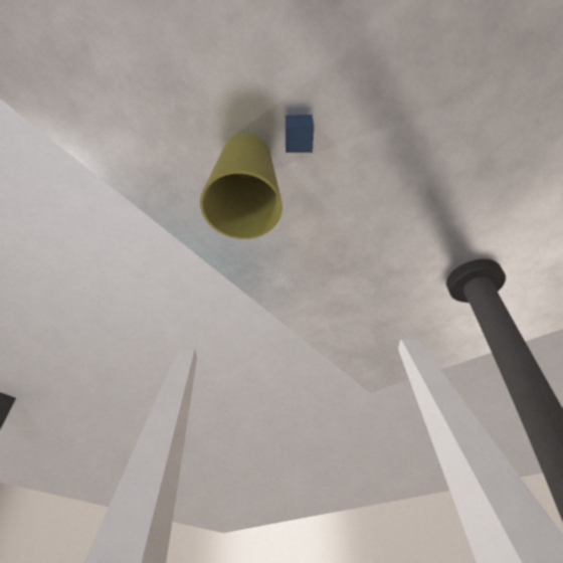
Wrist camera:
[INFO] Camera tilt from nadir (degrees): 46
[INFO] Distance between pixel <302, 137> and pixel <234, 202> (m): 0.11
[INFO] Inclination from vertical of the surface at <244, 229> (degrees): 7
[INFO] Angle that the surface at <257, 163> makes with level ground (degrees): 83
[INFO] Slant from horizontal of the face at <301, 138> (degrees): 0
